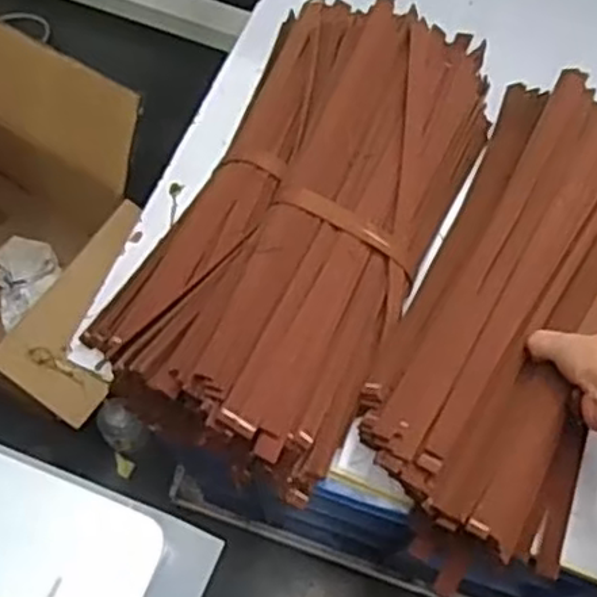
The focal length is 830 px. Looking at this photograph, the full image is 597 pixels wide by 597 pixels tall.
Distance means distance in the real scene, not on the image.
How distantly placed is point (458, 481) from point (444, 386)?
0.07 m

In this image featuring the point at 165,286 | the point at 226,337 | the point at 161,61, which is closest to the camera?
the point at 226,337

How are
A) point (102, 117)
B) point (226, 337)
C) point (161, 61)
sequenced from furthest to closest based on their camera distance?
1. point (161, 61)
2. point (102, 117)
3. point (226, 337)

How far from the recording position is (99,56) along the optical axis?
148.3 cm

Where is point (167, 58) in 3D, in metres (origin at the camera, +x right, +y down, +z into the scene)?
(-0.226, -0.414, 1.435)

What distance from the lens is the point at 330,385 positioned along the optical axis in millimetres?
591

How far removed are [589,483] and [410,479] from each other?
0.16 m

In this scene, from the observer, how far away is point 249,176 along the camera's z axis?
655mm

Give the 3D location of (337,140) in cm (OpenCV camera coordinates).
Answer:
(3.1, -12.3, 64.1)

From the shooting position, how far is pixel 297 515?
3.411 feet

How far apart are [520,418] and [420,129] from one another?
0.24 metres

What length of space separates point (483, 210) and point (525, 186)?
0.125 ft

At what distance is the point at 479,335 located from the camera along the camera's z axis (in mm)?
604

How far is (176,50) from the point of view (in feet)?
4.65

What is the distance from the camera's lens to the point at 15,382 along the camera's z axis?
93.6 centimetres

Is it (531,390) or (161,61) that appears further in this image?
(161,61)

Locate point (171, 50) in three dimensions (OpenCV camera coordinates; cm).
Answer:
(-21.8, -42.4, 142.3)

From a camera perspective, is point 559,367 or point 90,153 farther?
point 90,153

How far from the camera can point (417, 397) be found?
1.919 ft

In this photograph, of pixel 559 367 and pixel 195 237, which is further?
pixel 195 237

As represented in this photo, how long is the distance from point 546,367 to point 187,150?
1.199ft

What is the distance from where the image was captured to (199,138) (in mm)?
751

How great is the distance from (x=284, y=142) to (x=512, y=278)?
0.685 feet
